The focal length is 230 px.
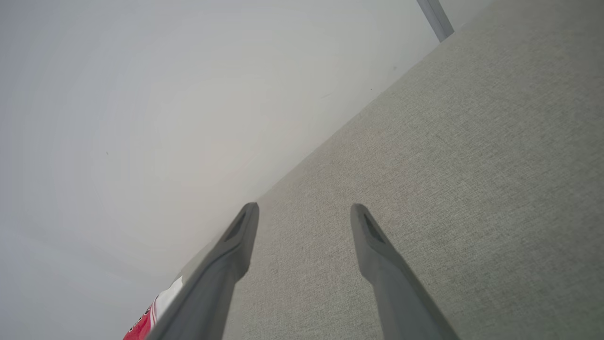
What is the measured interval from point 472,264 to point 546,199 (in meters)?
0.060

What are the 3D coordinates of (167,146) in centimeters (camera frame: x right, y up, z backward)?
(-33.6, 5.8, -58.5)

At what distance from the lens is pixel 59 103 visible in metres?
0.523

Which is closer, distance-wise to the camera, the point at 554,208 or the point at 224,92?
the point at 554,208

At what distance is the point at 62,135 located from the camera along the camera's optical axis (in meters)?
0.561

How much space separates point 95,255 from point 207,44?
2.638 feet

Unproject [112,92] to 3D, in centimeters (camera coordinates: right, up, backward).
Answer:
(-42.8, 17.4, -51.7)

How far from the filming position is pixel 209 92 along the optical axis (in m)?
0.527

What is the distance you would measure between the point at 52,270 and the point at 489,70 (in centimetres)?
127.8

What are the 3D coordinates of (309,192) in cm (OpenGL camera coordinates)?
(1.1, -3.3, -33.4)

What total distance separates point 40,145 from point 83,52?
297 mm

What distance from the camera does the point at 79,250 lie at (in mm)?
760

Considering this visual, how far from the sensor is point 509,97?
7.73 inches

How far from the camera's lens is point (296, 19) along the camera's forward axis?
1.526 ft

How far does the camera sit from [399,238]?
19.4 centimetres

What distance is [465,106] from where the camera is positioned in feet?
0.743

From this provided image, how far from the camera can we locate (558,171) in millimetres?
141

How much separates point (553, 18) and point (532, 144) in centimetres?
16.5

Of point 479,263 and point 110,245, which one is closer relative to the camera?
point 479,263

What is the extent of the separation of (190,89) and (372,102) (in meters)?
0.395

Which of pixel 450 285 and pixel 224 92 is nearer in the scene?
pixel 450 285

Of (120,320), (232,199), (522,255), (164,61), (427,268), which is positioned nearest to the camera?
(522,255)

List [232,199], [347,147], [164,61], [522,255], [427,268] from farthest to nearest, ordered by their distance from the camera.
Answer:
[232,199]
[164,61]
[347,147]
[427,268]
[522,255]
